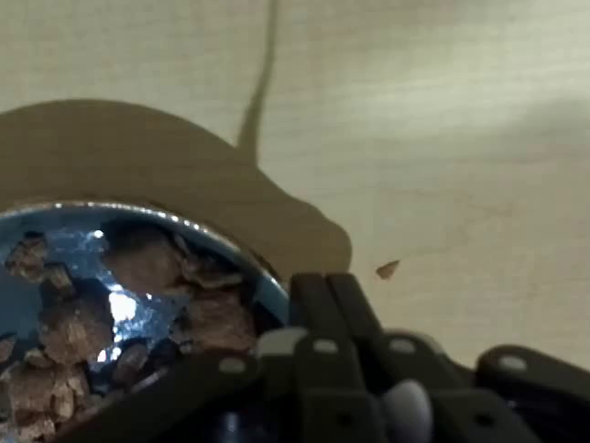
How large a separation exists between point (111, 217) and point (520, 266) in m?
0.187

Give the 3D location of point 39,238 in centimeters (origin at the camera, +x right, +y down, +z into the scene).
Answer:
(-9.7, 0.6, 24.6)

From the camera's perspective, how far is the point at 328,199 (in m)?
0.284

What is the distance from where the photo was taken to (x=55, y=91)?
23.8cm

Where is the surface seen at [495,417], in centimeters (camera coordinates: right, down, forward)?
(2.9, 2.9, 10.2)

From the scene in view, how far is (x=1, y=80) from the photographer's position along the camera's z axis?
232mm

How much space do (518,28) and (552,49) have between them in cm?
1.8

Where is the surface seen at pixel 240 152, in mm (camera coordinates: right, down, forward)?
(-22, -27, 265)

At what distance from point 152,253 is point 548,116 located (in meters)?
0.168

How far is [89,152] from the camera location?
0.251 meters

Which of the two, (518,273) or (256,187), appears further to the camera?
(518,273)

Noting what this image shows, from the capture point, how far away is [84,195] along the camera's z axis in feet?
0.848

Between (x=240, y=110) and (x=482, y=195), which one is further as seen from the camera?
(x=482, y=195)

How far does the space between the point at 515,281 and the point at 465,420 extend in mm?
235

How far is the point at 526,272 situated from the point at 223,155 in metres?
0.153

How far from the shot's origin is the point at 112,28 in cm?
23.4

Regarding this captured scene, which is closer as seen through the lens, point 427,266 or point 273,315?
point 273,315

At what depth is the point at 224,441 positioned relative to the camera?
118 mm

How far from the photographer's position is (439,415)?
10.5 cm

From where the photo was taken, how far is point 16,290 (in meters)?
0.258

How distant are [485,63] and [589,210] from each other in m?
0.090
